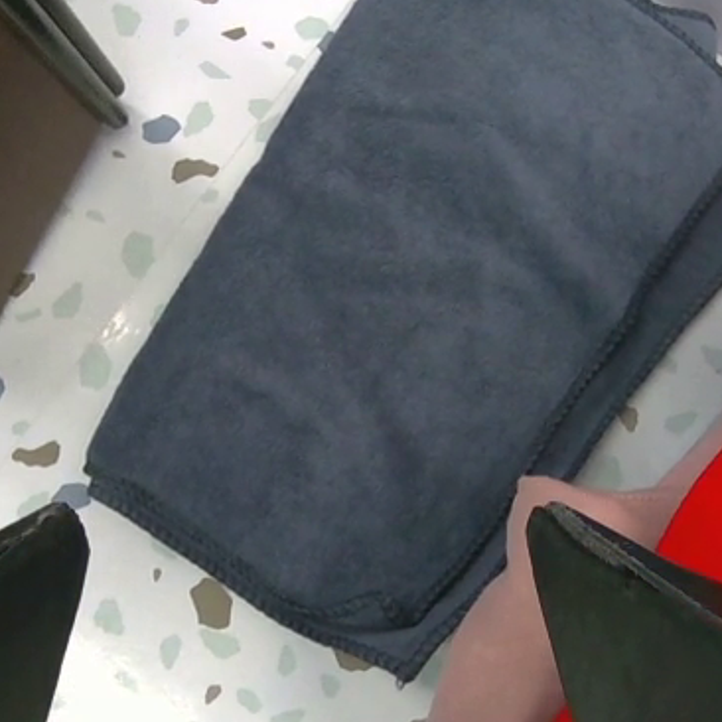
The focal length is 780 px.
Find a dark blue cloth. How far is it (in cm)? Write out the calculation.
Location: (474, 235)
Edges: (251, 173), (618, 408)
Size in pixels = √((618 - 251)² + (408 - 173)²) = 436 px
True size ≈ 17.8 cm
Distance = focal length × true size / size in pixels = 780 × 17.8 / 436 = 31.8 cm
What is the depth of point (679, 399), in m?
0.328
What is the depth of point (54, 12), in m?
0.234
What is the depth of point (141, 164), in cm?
32.4
